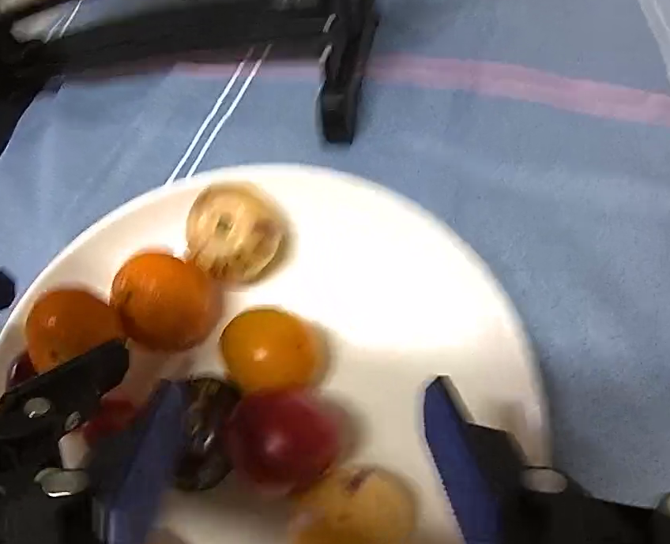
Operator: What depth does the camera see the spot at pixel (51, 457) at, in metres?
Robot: 0.099 m
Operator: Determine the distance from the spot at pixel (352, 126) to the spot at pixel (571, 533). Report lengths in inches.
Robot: 9.9 in
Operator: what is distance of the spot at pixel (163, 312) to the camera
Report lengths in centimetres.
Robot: 18.9 cm
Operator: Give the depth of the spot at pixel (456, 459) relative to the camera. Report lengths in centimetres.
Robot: 9.2 cm
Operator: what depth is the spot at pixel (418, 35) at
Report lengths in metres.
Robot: 0.305 m
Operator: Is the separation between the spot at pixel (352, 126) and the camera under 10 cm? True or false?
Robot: false
